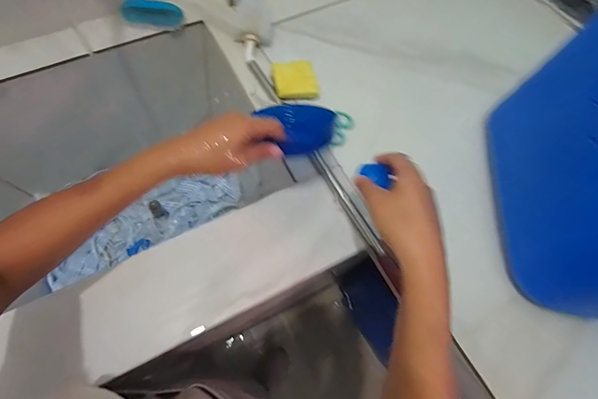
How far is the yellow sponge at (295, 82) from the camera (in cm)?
62.5
